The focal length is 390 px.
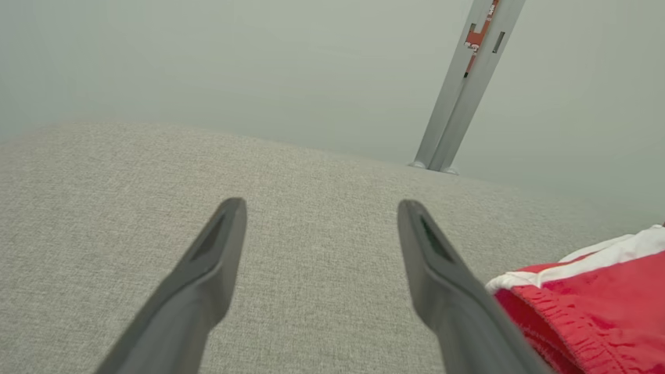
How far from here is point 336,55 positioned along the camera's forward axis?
65.9 centimetres

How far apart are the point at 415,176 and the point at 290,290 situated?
0.767 feet

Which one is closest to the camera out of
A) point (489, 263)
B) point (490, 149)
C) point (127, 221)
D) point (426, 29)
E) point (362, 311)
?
point (362, 311)

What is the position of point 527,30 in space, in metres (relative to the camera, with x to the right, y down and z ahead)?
(0.319, -0.256, 0.640)

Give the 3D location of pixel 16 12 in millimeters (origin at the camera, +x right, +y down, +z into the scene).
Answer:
(-548, -303, 615)

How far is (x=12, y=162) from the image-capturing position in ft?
1.008

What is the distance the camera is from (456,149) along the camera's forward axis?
75.3cm

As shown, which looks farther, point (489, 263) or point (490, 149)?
point (490, 149)

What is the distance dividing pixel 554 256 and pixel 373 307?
187mm

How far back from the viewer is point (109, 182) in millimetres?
298

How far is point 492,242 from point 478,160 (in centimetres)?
47.0

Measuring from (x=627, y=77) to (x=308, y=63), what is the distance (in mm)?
553

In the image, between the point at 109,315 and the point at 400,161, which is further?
the point at 400,161

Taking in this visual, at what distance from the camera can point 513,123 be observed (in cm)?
72.3

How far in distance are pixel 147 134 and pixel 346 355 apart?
308 millimetres

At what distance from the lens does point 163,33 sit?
0.638 meters

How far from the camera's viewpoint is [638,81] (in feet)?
2.237

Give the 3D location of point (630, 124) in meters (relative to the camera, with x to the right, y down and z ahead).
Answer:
(0.548, -0.116, 0.722)

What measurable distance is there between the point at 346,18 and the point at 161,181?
0.449 m

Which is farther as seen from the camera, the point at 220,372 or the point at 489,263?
the point at 489,263

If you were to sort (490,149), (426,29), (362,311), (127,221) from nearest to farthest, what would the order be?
1. (362,311)
2. (127,221)
3. (426,29)
4. (490,149)

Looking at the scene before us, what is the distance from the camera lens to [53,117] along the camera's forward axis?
71.5 cm

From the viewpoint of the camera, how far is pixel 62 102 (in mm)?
700
